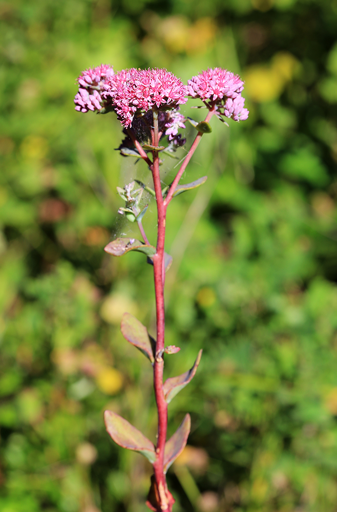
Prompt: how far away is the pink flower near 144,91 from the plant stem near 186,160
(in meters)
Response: A straight line from the plant stem near 186,160 to the pink flower near 144,91 would be 0.046 meters long.

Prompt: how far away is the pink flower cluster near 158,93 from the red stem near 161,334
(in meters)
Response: A straight line from the red stem near 161,334 to the pink flower cluster near 158,93 would be 0.131 meters long.

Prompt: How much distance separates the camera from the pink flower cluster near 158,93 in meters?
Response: The camera sees the pink flower cluster near 158,93 at a depth of 0.313 meters.

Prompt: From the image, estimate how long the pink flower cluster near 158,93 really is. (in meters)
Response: The physical length of the pink flower cluster near 158,93 comes to roughly 0.090 meters.

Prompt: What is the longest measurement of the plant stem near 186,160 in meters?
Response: Judging from the image, the plant stem near 186,160 is about 0.062 meters long.

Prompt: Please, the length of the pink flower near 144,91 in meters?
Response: The span of the pink flower near 144,91 along its longest direction is 0.042 meters.

